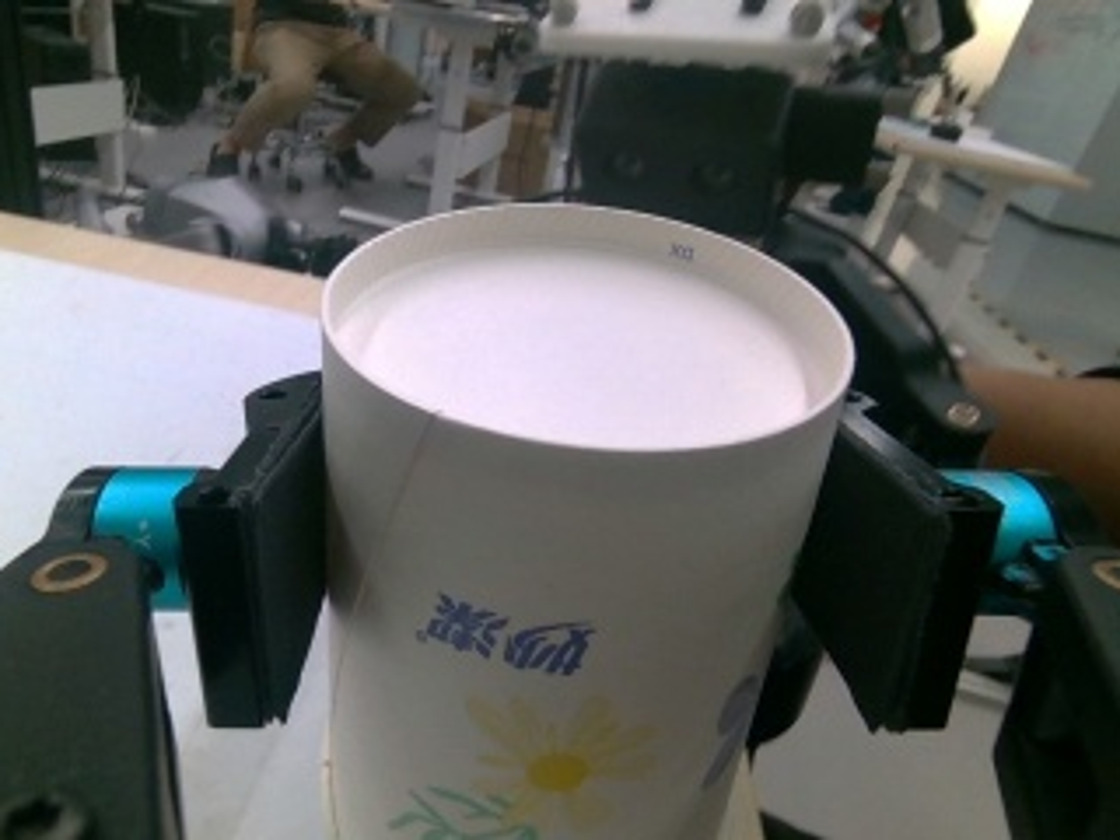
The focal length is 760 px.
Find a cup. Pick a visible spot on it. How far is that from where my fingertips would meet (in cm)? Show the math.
Where the fingertips would meet: at (548, 470), depth ≈ 11.4 cm
Cup: at (589, 369), depth ≈ 7.6 cm
Ahead = object depth - fingertip depth = 7.6 - 11.4 = -3.8 cm
Right of the fingertips ≈ 0.1 cm
Down from the fingertips ≈ -1.2 cm
Distance = sqrt(ahead^2 + right^2 + down^2) = sqrt((-3.8)^2 + 0.1^2 + (-1.2)^2) = 4.0 cm
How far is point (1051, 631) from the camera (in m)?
0.07
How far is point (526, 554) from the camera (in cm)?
6.5
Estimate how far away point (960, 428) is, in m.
0.14
